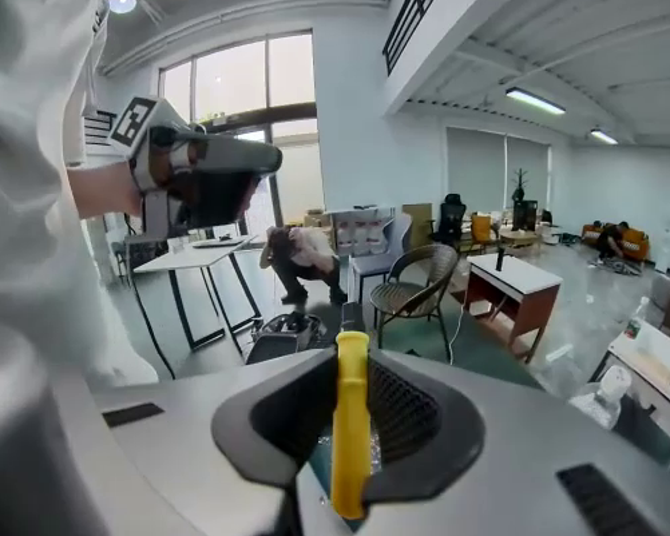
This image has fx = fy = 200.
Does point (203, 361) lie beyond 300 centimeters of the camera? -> no
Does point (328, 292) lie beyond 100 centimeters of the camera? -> yes
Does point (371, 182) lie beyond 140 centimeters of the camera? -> yes
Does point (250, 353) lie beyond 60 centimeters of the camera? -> yes
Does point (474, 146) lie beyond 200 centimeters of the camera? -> yes
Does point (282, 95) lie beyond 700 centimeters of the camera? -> no
